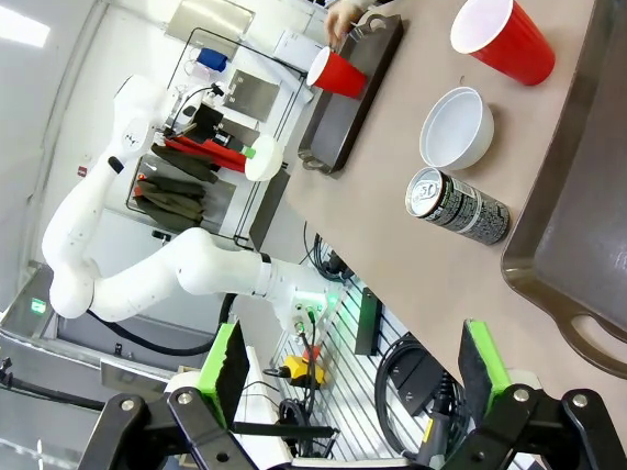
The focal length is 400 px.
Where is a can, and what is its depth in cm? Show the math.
Pixel: (440, 199)
Endpoints: (447, 229), (469, 185)
Apparent size = √((469 - 447)² + (229 - 185)²) = 49 px
Physical size ≈ 4.9 cm
Depth = focal length · physical size / apparent size = 400 · 4.9 / 49 = 40.0 cm
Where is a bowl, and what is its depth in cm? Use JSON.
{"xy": [457, 130], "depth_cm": 52.9}
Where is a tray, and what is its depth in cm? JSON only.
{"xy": [598, 248], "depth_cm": 31.0}
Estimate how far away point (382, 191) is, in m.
0.676
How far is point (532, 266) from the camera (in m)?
0.372
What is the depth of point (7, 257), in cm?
316.0
